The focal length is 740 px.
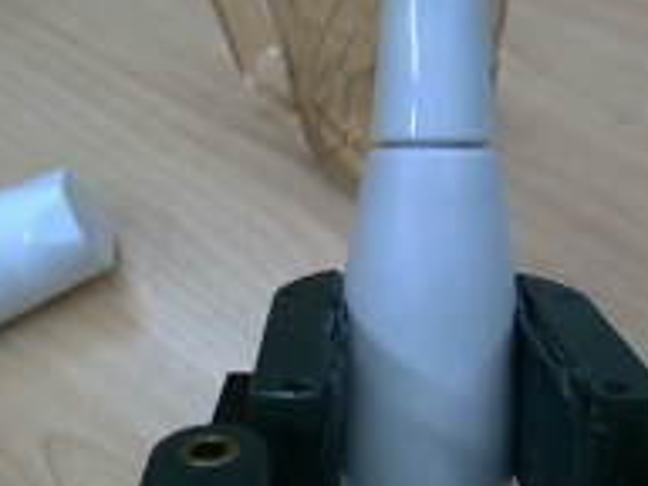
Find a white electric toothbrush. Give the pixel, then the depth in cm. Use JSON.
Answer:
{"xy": [423, 221], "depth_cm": 9.0}

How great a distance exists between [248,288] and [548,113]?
132mm

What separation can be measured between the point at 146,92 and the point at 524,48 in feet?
0.520

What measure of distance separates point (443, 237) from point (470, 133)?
0.045 ft

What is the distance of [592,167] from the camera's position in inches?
10.35

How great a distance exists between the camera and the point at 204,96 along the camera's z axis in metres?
0.312

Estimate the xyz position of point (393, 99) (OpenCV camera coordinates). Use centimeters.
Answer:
(0.9, -1.8, 9.3)

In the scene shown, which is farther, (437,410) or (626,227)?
(626,227)

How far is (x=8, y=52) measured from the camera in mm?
346

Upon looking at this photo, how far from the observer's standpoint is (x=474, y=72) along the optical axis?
92 millimetres

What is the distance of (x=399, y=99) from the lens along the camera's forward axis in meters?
0.093

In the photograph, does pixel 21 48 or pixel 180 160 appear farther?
pixel 21 48

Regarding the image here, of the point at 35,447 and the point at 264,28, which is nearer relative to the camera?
the point at 35,447

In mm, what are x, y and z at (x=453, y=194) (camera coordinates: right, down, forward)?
(16, -6, 90)

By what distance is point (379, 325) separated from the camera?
0.297 ft

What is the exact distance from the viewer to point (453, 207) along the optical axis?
9.0 centimetres

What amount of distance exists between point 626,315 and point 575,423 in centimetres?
17.1

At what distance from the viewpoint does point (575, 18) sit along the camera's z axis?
0.308 metres
